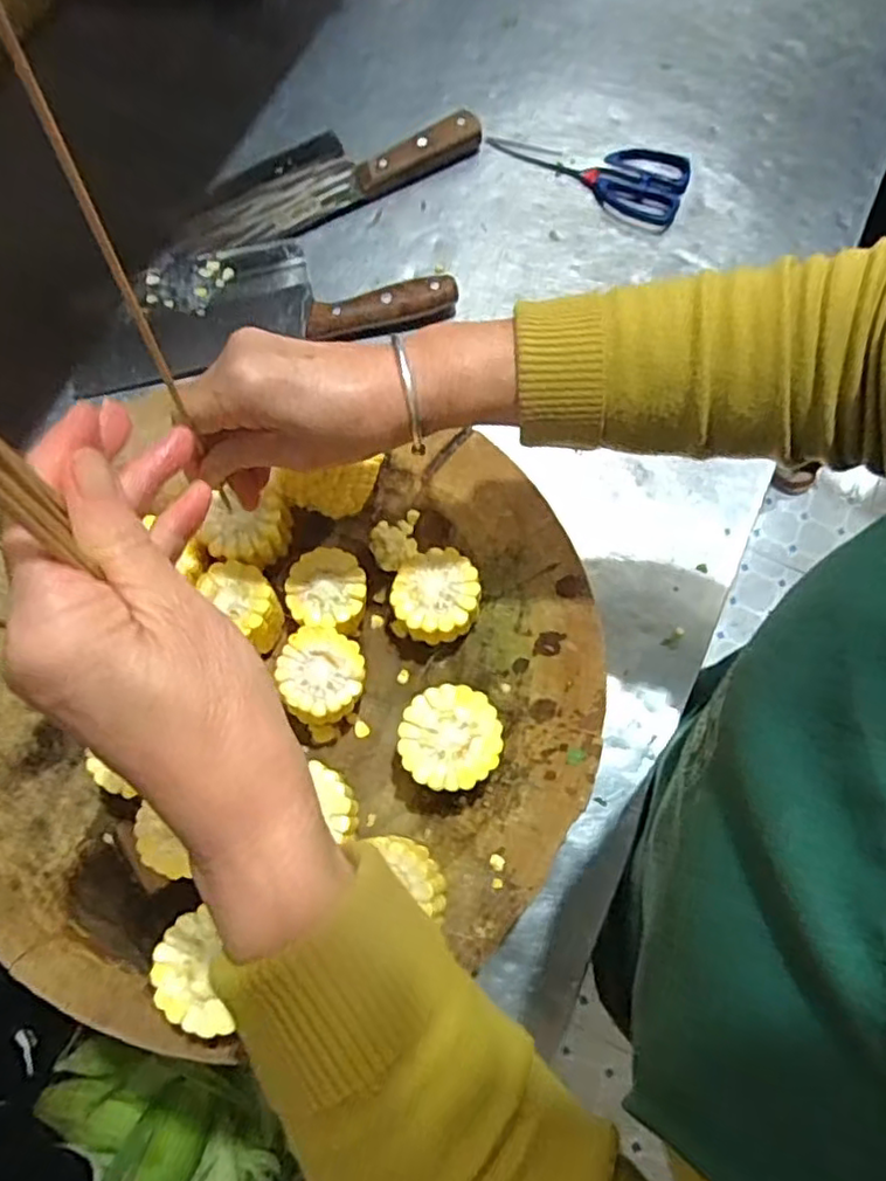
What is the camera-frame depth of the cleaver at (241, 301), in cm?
61.1
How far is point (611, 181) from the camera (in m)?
0.661
